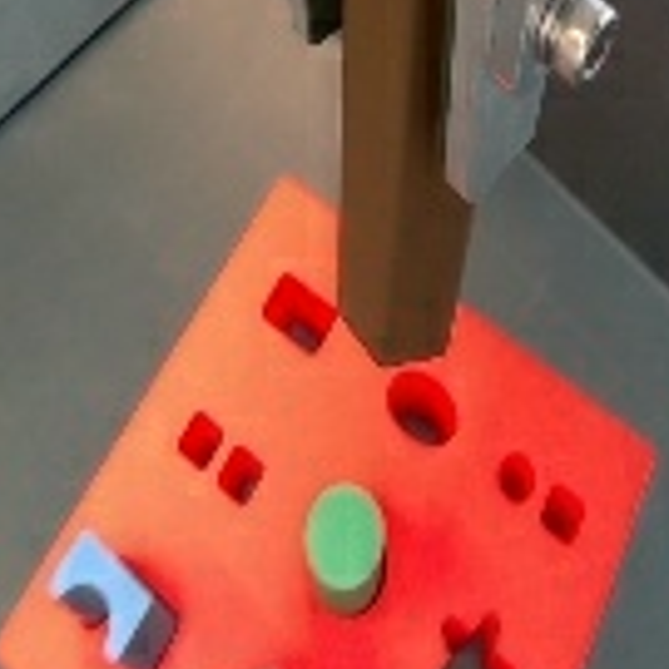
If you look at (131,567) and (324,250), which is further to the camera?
(324,250)

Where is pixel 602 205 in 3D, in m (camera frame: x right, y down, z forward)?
(0.168, -0.060, 0.473)

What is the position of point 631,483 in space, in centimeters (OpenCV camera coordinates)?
(14.7, 5.5, 38.2)

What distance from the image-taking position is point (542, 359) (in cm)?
45.5

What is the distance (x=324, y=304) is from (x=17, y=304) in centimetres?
19.5

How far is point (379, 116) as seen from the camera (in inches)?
5.80

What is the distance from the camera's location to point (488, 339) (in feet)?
1.336

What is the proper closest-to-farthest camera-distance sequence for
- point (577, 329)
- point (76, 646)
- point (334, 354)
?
1. point (76, 646)
2. point (334, 354)
3. point (577, 329)

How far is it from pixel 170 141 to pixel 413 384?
21.3 centimetres

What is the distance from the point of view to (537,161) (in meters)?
0.495

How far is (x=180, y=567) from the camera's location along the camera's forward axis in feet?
1.243

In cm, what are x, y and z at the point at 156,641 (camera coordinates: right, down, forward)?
(-7.7, 9.9, 35.1)

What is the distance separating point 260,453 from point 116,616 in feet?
0.312

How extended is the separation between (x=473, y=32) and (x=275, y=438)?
294 millimetres

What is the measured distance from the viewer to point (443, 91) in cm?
13.6

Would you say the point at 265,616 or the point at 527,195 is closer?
the point at 265,616

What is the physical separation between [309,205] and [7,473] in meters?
0.202

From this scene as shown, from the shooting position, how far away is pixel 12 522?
0.439 metres

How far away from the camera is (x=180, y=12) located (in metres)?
0.542

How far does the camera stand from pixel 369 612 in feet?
1.213

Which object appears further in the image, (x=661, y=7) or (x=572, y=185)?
(x=572, y=185)

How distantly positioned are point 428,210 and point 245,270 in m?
0.273

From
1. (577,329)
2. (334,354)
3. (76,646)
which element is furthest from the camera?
(577,329)
